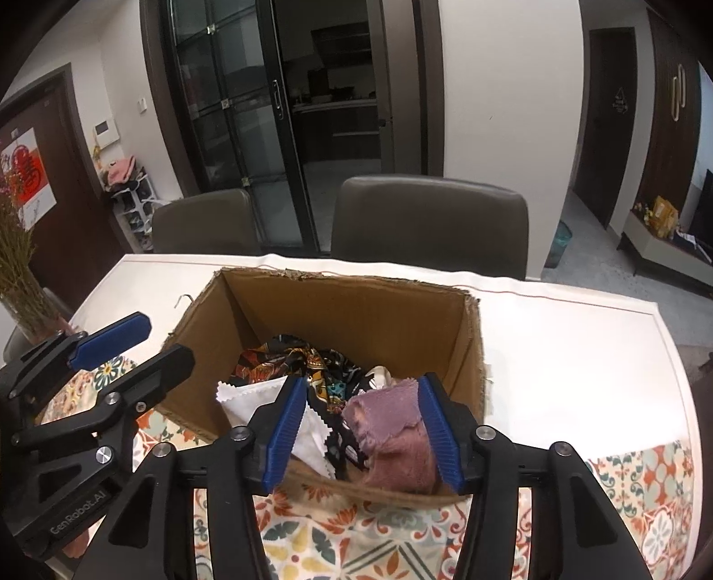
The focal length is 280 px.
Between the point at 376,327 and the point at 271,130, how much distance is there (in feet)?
4.593

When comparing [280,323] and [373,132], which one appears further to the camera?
[373,132]

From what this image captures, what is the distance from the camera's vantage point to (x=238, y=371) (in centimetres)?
25.9

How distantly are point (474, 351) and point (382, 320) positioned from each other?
0.092m

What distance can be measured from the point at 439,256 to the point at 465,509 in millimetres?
409

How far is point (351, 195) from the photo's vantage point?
50.5 cm

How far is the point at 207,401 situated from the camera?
0.225 meters

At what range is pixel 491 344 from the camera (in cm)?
32.8

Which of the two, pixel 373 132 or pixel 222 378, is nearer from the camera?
pixel 222 378

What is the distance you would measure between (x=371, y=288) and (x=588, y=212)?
3.113 metres

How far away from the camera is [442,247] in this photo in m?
0.486

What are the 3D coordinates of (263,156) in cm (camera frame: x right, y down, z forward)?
(-51.5, -74.7, 136.1)

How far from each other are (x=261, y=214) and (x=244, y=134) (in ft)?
1.761

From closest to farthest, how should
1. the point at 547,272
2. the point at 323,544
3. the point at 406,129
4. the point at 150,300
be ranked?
the point at 323,544, the point at 150,300, the point at 406,129, the point at 547,272

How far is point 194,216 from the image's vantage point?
0.581 metres

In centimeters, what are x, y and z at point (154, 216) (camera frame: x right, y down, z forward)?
(-55.4, -21.0, 60.0)

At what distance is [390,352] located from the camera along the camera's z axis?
26.6 centimetres

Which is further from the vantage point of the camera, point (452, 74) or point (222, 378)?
point (452, 74)

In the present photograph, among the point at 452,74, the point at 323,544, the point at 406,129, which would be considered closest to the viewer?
the point at 323,544

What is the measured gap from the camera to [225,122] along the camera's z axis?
1227 millimetres

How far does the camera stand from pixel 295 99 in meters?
2.867

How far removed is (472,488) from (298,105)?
11.764 ft

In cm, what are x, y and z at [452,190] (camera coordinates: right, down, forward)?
(16.9, -17.8, 45.5)
